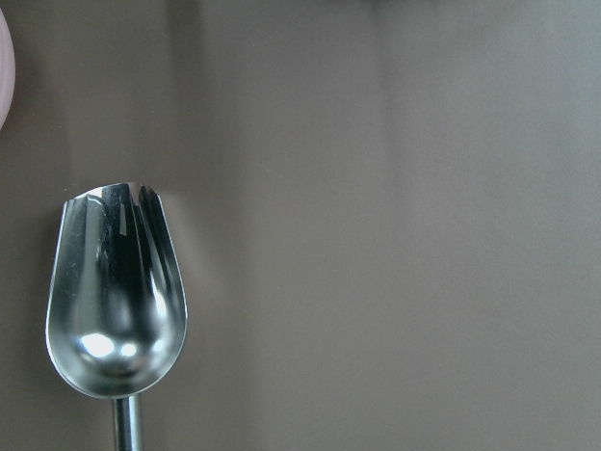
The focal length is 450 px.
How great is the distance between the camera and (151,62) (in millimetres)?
326

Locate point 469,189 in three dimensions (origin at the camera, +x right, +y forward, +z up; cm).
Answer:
(12.4, 32.5, 2.6)

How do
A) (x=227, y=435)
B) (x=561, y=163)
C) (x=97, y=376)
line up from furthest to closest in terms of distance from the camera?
1. (x=227, y=435)
2. (x=561, y=163)
3. (x=97, y=376)

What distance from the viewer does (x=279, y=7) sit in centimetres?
32.1

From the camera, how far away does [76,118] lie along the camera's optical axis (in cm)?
33.0

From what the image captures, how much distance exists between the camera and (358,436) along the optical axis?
0.34 m

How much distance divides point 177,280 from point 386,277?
152mm

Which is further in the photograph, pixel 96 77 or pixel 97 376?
pixel 96 77

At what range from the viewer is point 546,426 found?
1.100ft

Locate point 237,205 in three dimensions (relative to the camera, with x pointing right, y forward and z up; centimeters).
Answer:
(-4.7, 33.1, 1.5)

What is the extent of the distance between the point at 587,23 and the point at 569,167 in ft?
0.34

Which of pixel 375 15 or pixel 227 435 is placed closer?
pixel 375 15

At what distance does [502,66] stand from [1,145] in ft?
1.23

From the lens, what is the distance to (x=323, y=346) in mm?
336

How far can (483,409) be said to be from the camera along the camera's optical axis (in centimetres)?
33.6

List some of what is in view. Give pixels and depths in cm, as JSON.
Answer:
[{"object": "metal scoop", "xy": [116, 300], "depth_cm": 30.5}]

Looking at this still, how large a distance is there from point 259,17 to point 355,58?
7.6cm

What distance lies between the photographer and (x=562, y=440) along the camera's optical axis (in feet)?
1.10
